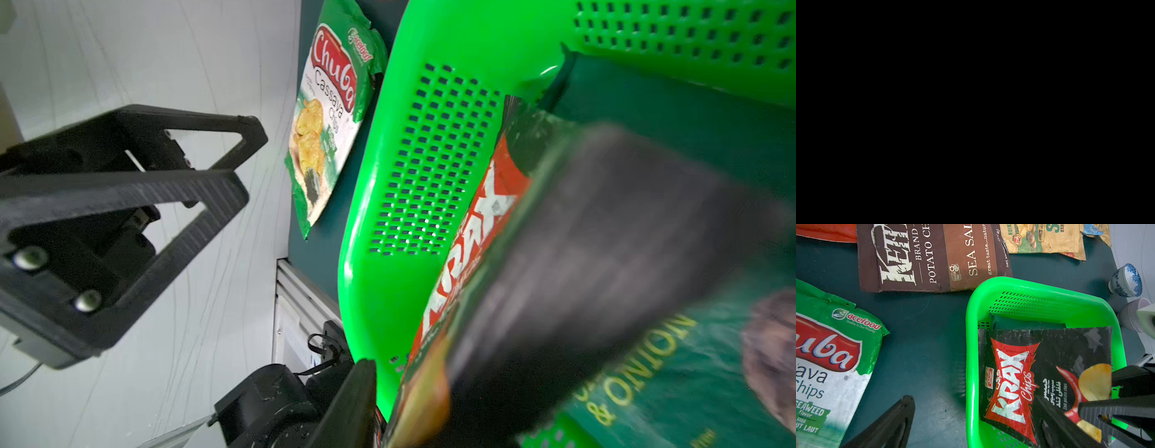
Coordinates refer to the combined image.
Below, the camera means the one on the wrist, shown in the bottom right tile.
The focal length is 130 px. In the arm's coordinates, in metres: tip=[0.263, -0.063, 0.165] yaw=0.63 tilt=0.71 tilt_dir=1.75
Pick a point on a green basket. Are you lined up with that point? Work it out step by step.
Green basket: at (971, 340)
Spot straight below the gripper: (944, 374)
Offset right in the image ≈ 0.020 m
Offset up in the image ≈ 0.052 m
Image right, in the arm's axes = (cos(yaw), sin(yaw)) = (cos(0.63), sin(0.63)) = (0.808, 0.589)
Image up, in the arm's axes = (-sin(yaw), cos(yaw)) = (-0.589, 0.808)
Move = offset right · image right + offset up · image up = 0.020 · (0.808, 0.589) + 0.052 · (-0.589, 0.808) = (-0.014, 0.054) m
Goal = tip + move = (0.263, -0.063) + (-0.014, 0.054) = (0.249, -0.009) m
Distance to move = √((-0.014)² + 0.054²) = 0.056 m
Lined up (within 0.02 m)? 0.056 ≥ 0.02, so no
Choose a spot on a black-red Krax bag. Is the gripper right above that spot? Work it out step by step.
Black-red Krax bag: at (1019, 379)
Spot straight below the gripper: (944, 374)
Offset right in the image ≈ 0.103 m
Offset up in the image ≈ -0.002 m
Image right, in the arm's axes = (cos(yaw), sin(yaw)) = (cos(0.63), sin(0.63)) = (0.808, 0.589)
Image up, in the arm's axes = (-sin(yaw), cos(yaw)) = (-0.589, 0.808)
Move = offset right · image right + offset up · image up = 0.103 · (0.808, 0.589) + (-0.002) · (-0.589, 0.808) = (0.084, 0.059) m
Goal = tip + move = (0.263, -0.063) + (0.084, 0.059) = (0.347, -0.004) m
Distance to move = √(0.084² + 0.059²) = 0.103 m
Lined up (within 0.02 m)? 0.103 ≥ 0.02, so no
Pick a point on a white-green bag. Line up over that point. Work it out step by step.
White-green bag: at (830, 369)
Spot straight below the gripper: (944, 374)
Offset right in the image ≈ -0.157 m
Offset up in the image ≈ 0.018 m
Image right, in the arm's axes = (cos(yaw), sin(yaw)) = (cos(0.63), sin(0.63)) = (0.808, 0.589)
Image up, in the arm's axes = (-sin(yaw), cos(yaw)) = (-0.589, 0.808)
Move = offset right · image right + offset up · image up = -0.157 · (0.808, 0.589) + 0.018 · (-0.589, 0.808) = (-0.137, -0.078) m
Goal = tip + move = (0.263, -0.063) + (-0.137, -0.078) = (0.126, -0.141) m
Distance to move = √((-0.137)² + (-0.078)²) = 0.158 m
Lined up before moving (within 0.02 m)? 0.158 ≥ 0.02, so no
